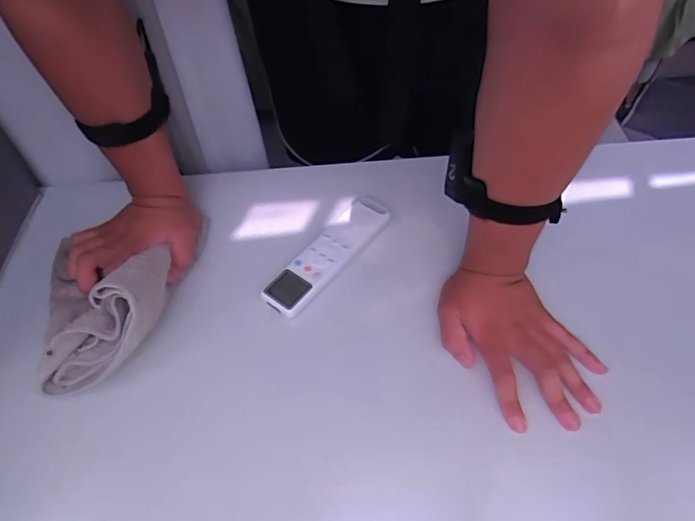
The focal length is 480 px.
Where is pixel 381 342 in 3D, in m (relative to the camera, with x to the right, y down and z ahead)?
(0.035, 0.083, 0.482)

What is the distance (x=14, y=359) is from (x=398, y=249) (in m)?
0.416

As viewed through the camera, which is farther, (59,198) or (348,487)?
(59,198)

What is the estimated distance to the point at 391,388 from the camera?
17.91 inches

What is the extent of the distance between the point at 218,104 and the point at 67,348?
0.355 m

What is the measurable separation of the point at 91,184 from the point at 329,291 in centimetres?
37.8

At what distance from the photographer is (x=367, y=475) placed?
16.10 inches

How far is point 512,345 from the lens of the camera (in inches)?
16.74

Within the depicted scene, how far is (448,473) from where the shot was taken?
1.306 feet

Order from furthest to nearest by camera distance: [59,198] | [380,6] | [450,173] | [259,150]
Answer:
[259,150] > [59,198] > [380,6] > [450,173]

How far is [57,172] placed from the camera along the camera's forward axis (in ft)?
2.037

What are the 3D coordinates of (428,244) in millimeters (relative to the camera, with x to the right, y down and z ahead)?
(91, -18, 535)

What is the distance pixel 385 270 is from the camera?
52.4cm

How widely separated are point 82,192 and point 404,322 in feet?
1.538

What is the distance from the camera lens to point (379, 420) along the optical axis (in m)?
0.440

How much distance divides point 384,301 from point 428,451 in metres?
0.157

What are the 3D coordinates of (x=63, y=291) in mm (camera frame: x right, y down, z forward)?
(-286, 32, 482)

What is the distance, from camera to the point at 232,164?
71.2 centimetres

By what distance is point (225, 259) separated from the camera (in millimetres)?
535

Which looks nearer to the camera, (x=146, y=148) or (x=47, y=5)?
(x=47, y=5)

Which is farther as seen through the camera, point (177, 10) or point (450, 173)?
point (177, 10)

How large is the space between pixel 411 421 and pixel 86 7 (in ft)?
1.390

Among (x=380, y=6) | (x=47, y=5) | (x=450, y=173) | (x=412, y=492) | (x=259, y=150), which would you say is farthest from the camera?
(x=259, y=150)
